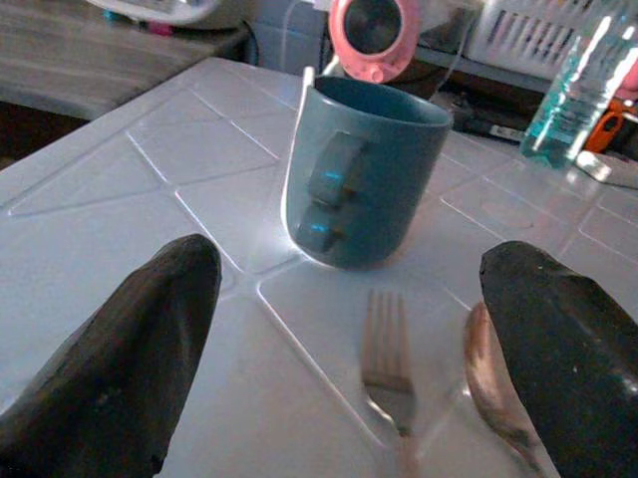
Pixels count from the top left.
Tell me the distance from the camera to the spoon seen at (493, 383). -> About 161 mm
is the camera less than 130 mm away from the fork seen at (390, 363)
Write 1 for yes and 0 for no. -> 0
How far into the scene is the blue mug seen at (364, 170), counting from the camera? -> About 187 mm
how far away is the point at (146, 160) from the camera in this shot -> About 283 mm
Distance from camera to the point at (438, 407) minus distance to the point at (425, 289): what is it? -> About -68 mm
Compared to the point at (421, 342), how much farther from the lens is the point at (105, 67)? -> About 244 mm
